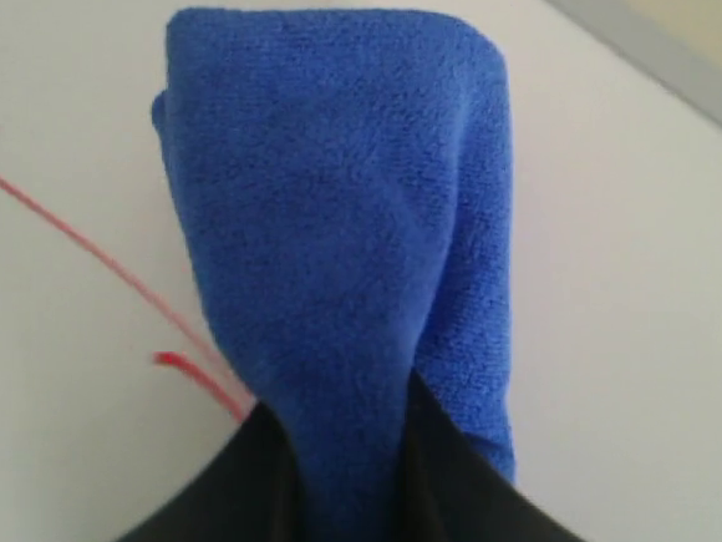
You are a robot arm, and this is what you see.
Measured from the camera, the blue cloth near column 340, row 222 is 9.7 centimeters away.
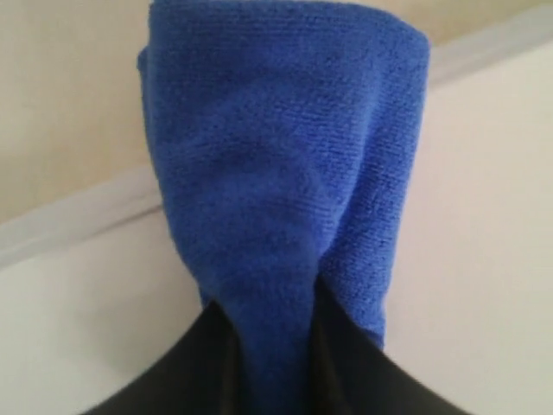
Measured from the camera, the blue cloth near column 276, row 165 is 9.9 centimeters away.
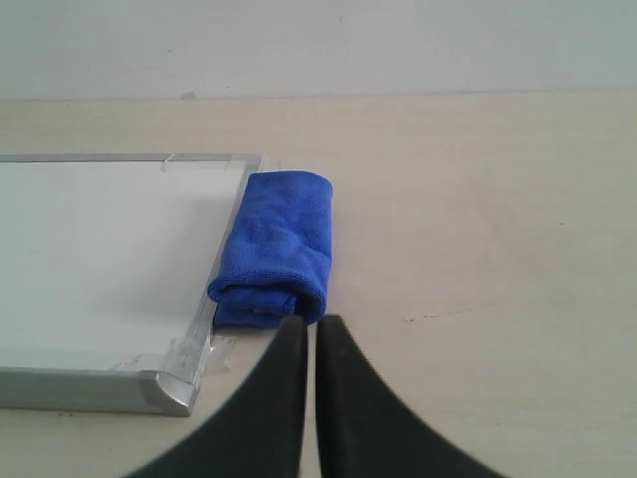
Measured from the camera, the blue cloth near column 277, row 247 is 36.4 centimeters away.
